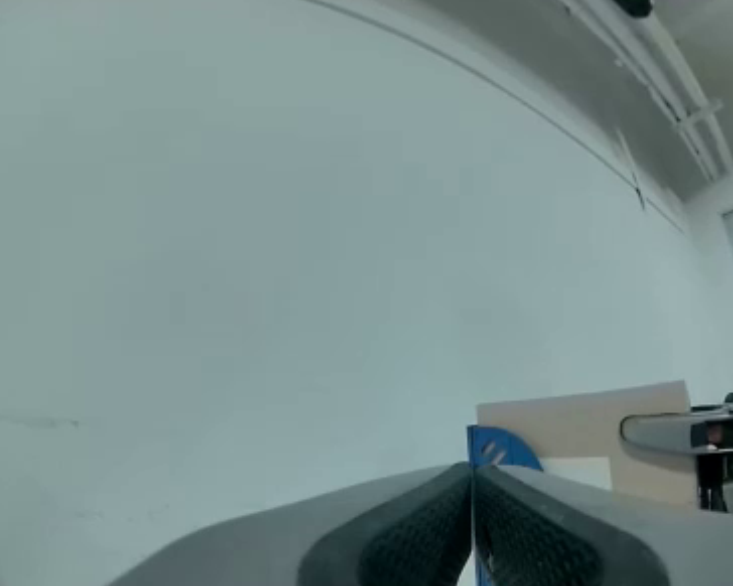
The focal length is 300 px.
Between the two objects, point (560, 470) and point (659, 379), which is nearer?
point (560, 470)

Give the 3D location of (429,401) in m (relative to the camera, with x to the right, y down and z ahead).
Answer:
(0.105, 0.191, 0.504)

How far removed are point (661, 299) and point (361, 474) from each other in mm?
1488

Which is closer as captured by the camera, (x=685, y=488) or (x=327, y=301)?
(x=685, y=488)

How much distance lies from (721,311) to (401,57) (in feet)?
9.094

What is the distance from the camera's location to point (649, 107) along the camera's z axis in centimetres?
165.5

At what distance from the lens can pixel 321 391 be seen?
18.06 inches

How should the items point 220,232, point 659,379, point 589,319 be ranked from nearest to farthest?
point 220,232, point 589,319, point 659,379

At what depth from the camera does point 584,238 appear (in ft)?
2.724

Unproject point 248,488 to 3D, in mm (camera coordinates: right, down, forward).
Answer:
(-179, 263, 386)

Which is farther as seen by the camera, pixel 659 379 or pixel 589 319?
pixel 659 379

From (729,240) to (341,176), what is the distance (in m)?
2.979

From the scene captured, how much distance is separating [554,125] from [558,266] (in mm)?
684

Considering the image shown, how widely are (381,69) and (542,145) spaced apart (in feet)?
1.967

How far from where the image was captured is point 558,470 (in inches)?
9.24

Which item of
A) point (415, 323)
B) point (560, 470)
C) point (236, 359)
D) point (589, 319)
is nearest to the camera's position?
point (560, 470)

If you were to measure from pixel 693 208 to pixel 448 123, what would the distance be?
106.00 inches

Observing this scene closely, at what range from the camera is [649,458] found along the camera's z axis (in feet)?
0.541

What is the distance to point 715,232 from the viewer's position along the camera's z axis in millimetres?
1426

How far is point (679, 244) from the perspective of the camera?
131.9 centimetres

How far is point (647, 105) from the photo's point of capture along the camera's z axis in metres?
1.649

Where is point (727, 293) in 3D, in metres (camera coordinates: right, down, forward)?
(2.722, -0.085, 1.292)

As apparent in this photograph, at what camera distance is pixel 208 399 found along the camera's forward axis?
1.347 ft
